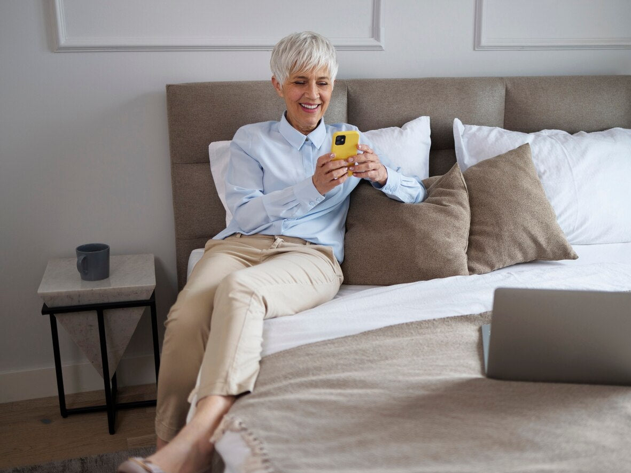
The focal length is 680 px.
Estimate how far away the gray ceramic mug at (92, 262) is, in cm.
230.5
